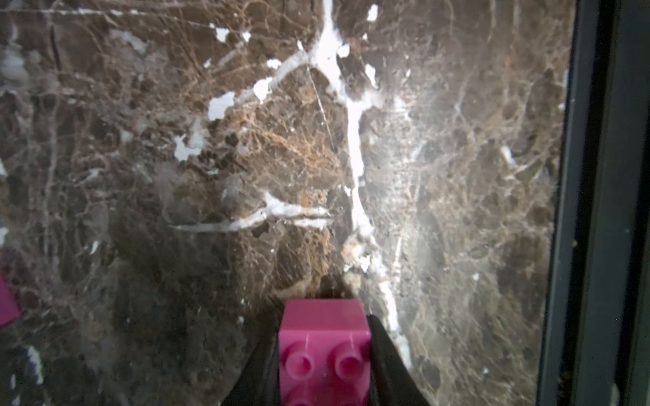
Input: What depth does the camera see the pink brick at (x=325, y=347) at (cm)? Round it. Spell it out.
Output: Eight centimetres.
